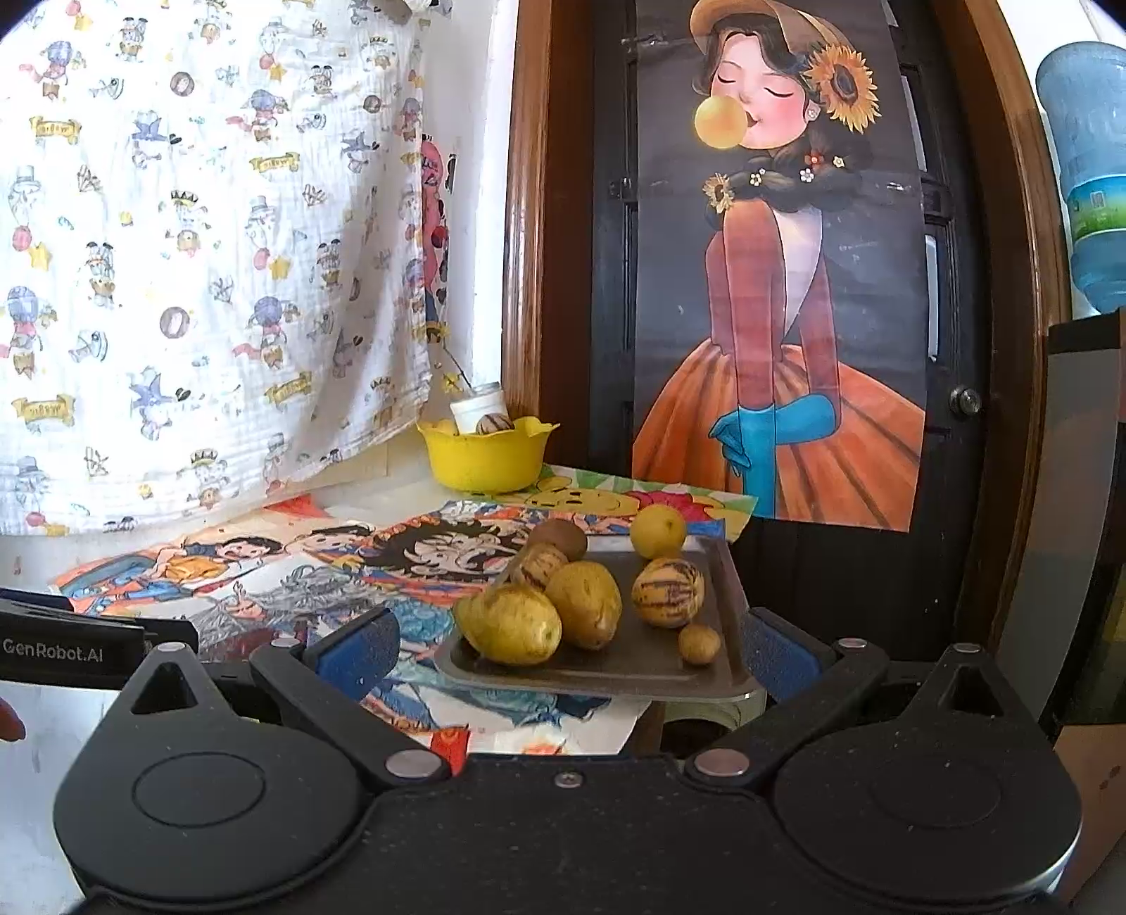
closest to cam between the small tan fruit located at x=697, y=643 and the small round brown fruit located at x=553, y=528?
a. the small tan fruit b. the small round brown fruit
a. the small tan fruit
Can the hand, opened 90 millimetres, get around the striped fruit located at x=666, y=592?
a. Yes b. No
a. Yes
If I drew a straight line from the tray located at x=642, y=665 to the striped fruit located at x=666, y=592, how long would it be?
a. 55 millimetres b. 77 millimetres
a. 55 millimetres
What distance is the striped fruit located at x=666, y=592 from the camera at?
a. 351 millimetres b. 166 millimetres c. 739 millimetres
a. 351 millimetres
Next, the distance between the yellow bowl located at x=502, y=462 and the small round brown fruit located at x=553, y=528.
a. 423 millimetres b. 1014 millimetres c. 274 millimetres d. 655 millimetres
c. 274 millimetres
